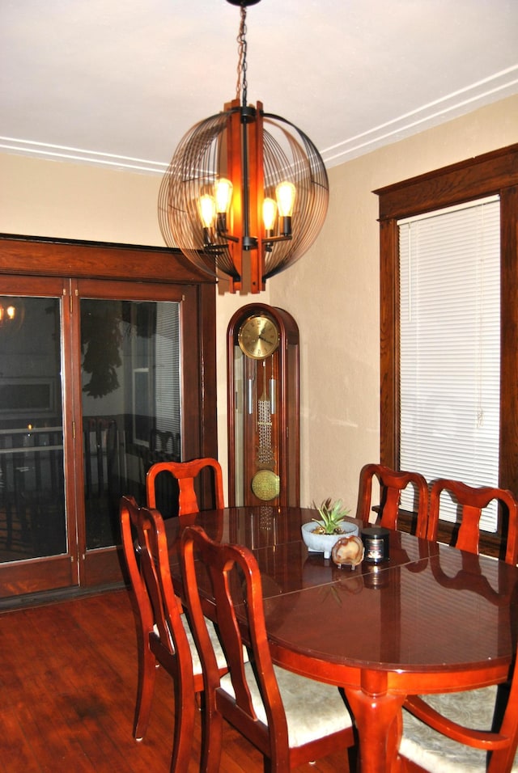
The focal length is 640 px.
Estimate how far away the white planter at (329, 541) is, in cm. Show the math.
Endpoints: (301, 533), (358, 533)
Actual size ~ 21.2 cm
Size in the image = 358 - 301 = 57 px
Depth = focal length * actual size / size in the image = 640 * 21.2 / 57 = 238.0 cm
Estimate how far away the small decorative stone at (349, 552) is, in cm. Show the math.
Endpoints: (352, 535), (353, 570)
Actual size ~ 12.1 cm
Size in the image = sqrt((353 - 352)**2 + (570 - 535)**2) = 35 px
Depth = focal length * actual size / size in the image = 640 * 12.1 / 35 = 221.3 cm
